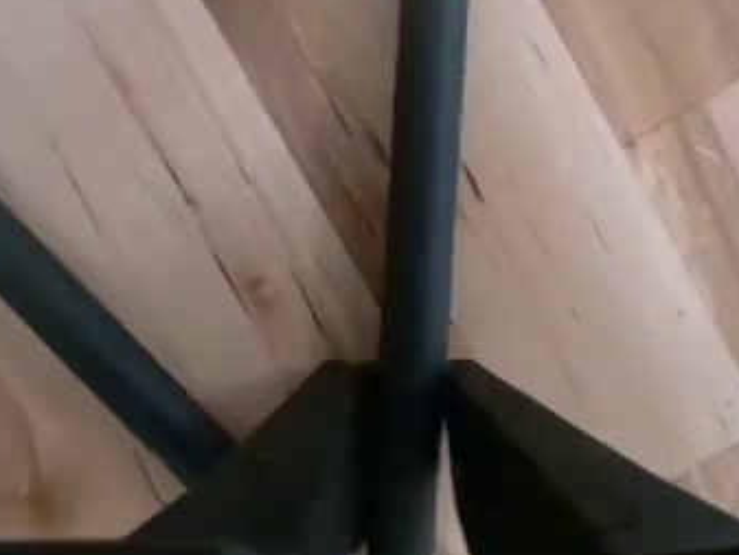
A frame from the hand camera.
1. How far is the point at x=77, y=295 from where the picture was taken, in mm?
That's 102 mm.
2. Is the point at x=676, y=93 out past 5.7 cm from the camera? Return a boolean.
true
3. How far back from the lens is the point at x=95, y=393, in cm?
10.5 cm, roughly.
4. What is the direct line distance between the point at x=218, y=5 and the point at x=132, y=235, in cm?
That's roughly 3.6 cm.
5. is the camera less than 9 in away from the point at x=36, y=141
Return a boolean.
true
